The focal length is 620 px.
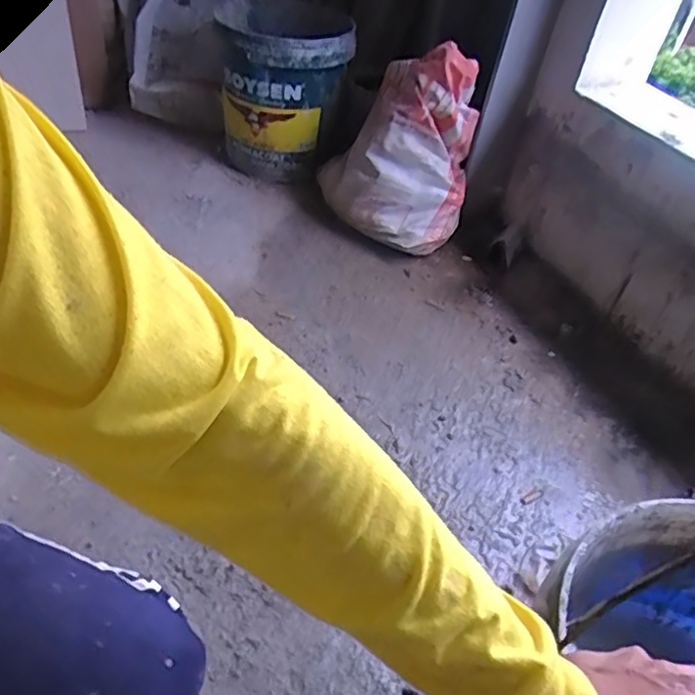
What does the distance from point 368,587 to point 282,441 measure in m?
0.09

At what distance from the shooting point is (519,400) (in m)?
1.01

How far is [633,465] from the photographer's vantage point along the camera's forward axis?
37.85 inches

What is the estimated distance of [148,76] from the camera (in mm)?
1397

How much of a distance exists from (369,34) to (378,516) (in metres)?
1.23

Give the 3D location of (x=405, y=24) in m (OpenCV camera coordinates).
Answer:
(0.115, -0.638, 1.227)

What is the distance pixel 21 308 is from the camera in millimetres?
236

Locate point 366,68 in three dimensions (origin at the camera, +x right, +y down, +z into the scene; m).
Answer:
(0.041, -0.594, 1.322)

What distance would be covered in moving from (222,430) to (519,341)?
0.93 meters

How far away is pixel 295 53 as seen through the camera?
117.3cm

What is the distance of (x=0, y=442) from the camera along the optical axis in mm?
831

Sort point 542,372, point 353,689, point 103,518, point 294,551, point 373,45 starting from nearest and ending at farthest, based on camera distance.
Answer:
point 294,551, point 353,689, point 103,518, point 542,372, point 373,45

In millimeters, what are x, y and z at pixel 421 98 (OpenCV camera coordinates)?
(131, -442, 1099)

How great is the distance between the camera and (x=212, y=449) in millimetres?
300

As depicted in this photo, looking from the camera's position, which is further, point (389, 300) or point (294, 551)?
point (389, 300)

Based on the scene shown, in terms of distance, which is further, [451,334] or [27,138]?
[451,334]

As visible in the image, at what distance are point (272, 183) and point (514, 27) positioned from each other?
23.83 inches

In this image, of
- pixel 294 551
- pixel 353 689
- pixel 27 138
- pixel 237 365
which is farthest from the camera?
pixel 353 689

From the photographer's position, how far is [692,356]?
1.10 metres

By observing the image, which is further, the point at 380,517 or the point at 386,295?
the point at 386,295

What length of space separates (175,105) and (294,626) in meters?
1.15

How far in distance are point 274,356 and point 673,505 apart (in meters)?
0.38

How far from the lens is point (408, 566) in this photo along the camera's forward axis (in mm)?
315
